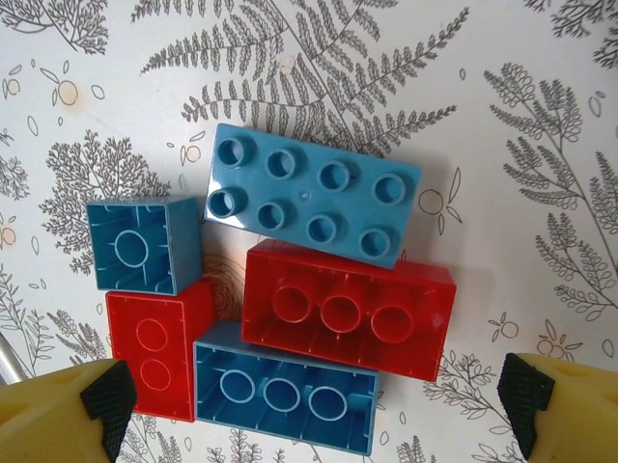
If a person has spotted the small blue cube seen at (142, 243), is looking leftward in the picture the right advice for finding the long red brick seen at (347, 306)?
No

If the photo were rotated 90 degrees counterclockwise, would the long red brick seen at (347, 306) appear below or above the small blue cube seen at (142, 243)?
Above

